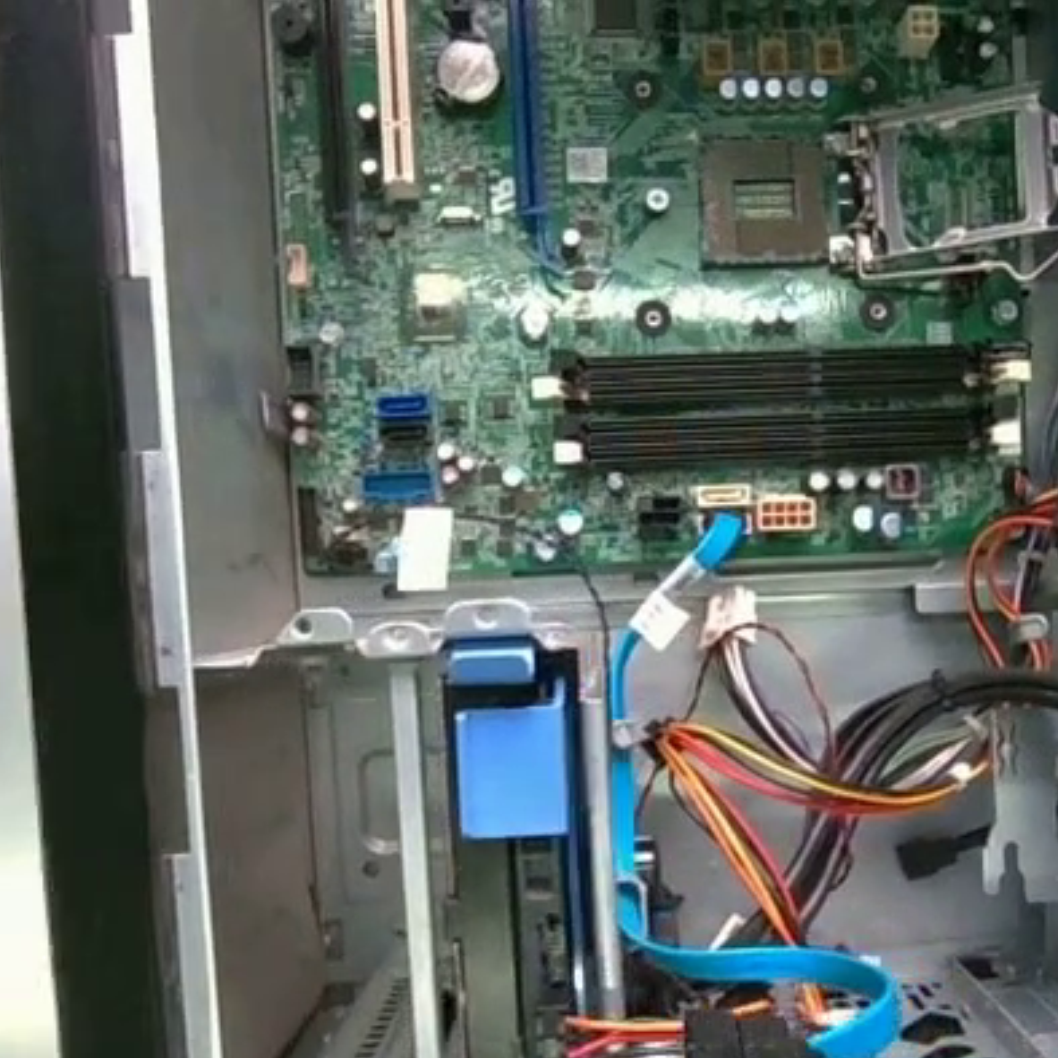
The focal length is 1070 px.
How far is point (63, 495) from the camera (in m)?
0.191
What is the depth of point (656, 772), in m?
0.357
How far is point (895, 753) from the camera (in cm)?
33.1
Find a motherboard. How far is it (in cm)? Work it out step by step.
Location: (704, 256)
Endpoints: (283, 283), (1021, 283)
Span in the image = 1021 - 283 = 738 px
Actual span ≈ 24.3 cm
Depth = focal length × actual span / span in the image = 1070 × 24.3 / 738 = 35.2 cm
